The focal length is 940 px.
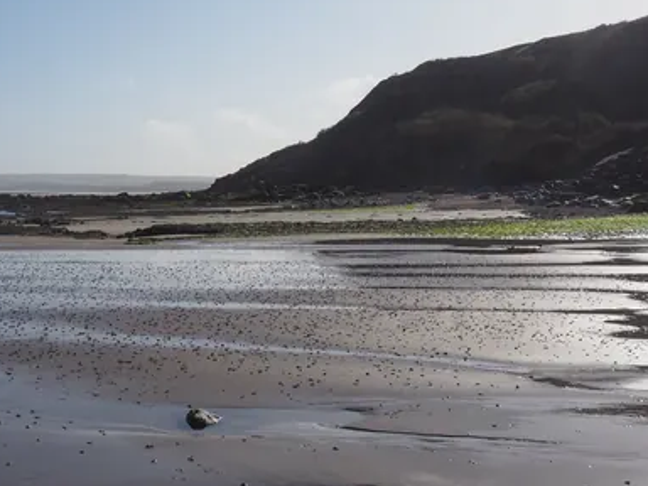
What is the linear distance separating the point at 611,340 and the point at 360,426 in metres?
7.73

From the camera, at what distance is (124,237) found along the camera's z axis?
49.6m

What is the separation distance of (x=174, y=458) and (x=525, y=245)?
31.1m

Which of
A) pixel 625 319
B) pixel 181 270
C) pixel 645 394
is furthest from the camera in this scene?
pixel 181 270

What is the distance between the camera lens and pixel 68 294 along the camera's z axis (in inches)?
1023

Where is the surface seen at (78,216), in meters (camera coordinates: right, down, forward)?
(-18.50, -1.94, 69.53)

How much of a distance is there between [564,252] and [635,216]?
1852cm

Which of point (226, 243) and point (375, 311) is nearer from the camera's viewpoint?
point (375, 311)

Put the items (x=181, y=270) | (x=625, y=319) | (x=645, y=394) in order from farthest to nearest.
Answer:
(x=181, y=270) > (x=625, y=319) > (x=645, y=394)

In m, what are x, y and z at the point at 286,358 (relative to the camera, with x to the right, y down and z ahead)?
(-0.67, 2.00, 16.46)

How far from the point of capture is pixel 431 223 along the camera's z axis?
53.2 metres

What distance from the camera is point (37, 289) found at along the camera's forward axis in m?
27.2

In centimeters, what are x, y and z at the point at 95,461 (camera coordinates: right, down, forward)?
(-256, 244, 1051)

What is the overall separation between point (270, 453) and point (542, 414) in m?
3.79

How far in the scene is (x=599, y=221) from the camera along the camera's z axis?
1999 inches

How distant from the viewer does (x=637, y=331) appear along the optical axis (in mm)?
18783

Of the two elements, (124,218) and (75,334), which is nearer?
(75,334)

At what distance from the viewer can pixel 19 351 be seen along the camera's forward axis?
17.3 metres

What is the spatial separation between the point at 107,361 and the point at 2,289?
40.7 ft

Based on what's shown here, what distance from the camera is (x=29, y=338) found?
18659 mm

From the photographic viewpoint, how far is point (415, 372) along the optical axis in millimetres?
15185

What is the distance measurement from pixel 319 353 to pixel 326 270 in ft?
48.2
